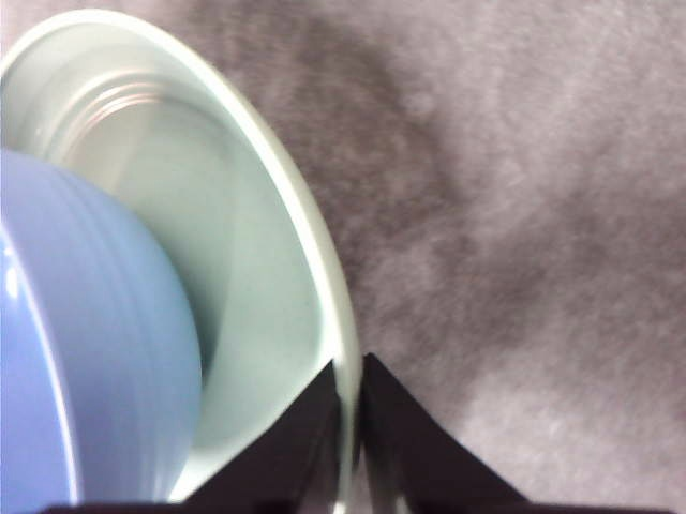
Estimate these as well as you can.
(1) Can you tell how far point (606,81) is from the camera?
A: 226 millimeters B: 105 millimeters
Solution: B
(2) Can you tell how far point (189,123) is from the camera?
A: 34 millimeters B: 139 millimeters C: 69 millimeters
Solution: B
(3) Can you tell how far point (613,354) is from the camera?
A: 59 millimeters B: 32 millimeters C: 110 millimeters
Solution: C
(4) Can you tell how far point (289,420) is from the camera?
A: 48 millimeters B: 89 millimeters
Solution: B
(5) Can you tell how far point (319,122) is from the camera?
A: 88 millimeters B: 33 millimeters C: 54 millimeters D: 142 millimeters
Solution: D
(6) Can you tell how far point (329,74) is from the camera?
A: 77 millimeters B: 138 millimeters C: 248 millimeters D: 446 millimeters
Solution: B
(7) Does point (175,112) lie beyond 300 millimeters of the camera?
A: No B: Yes
Solution: A
(8) How long would a straight line from point (319,122) to point (289,420) be?
A: 162 millimeters B: 88 millimeters C: 299 millimeters
Solution: B
